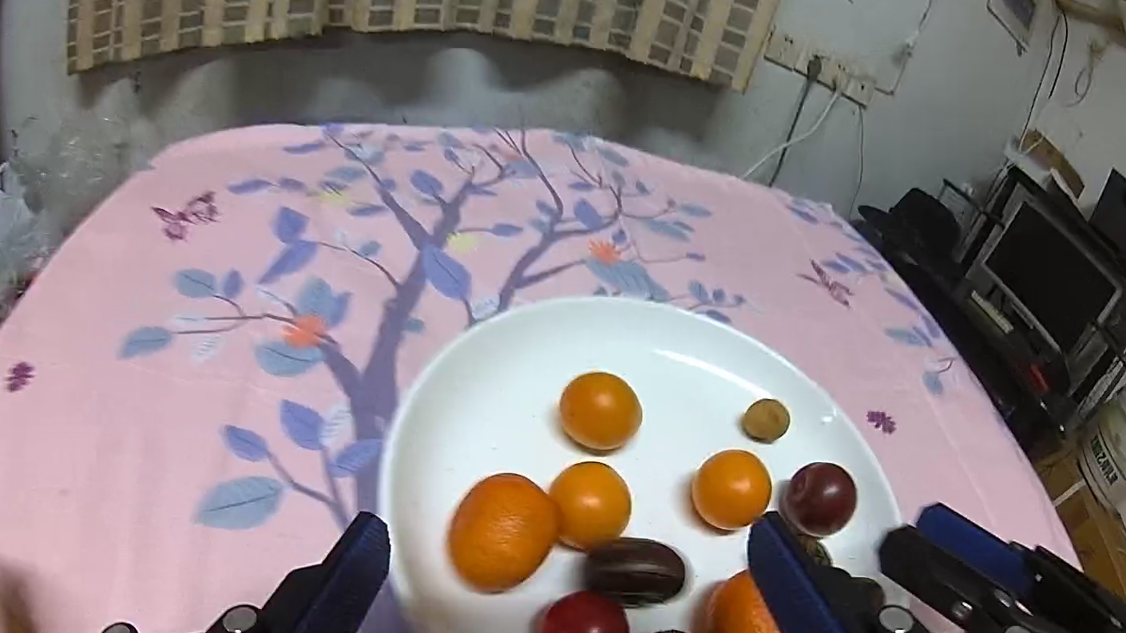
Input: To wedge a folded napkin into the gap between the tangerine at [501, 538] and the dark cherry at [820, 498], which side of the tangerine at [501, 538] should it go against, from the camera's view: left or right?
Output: right
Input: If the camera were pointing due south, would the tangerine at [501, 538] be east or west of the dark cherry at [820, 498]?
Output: east
